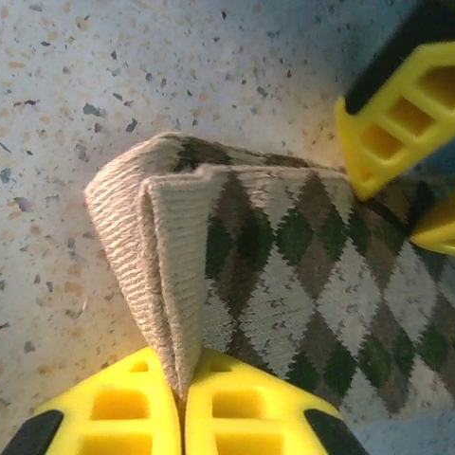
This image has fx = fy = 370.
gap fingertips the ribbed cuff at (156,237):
0.041 m
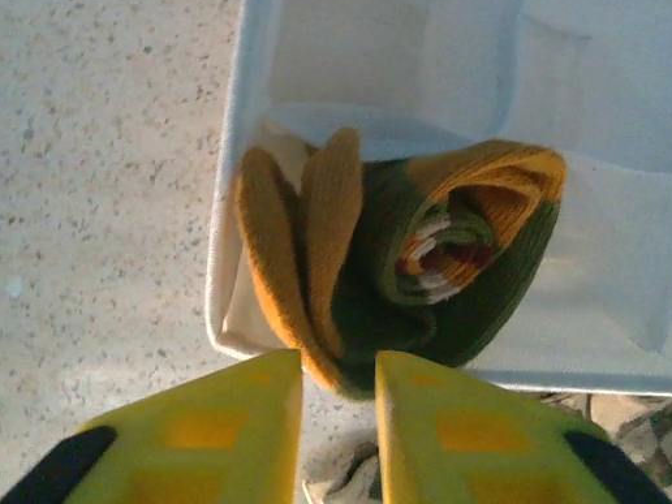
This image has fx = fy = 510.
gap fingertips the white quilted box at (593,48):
0.221 m
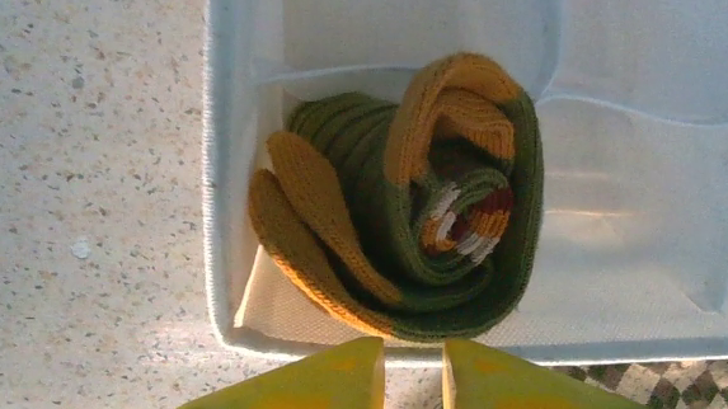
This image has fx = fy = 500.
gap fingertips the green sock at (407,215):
0.048 m
